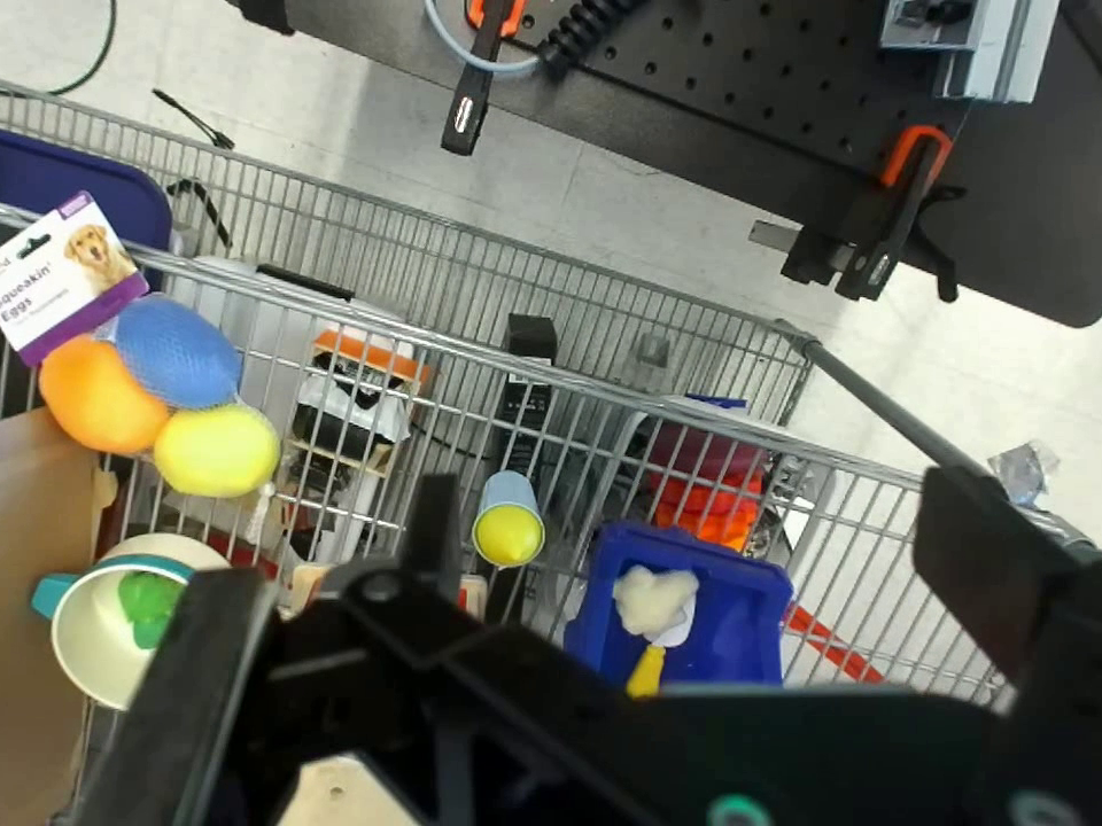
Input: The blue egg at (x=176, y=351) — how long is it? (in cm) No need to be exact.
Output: 9 centimetres
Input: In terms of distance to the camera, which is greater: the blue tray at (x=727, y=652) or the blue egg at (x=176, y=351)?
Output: the blue tray
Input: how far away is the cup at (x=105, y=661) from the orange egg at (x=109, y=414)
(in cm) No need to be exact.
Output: 20 centimetres
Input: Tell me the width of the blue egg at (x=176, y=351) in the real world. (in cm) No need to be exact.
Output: 6 centimetres
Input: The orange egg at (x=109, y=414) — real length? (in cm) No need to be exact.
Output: 8 centimetres
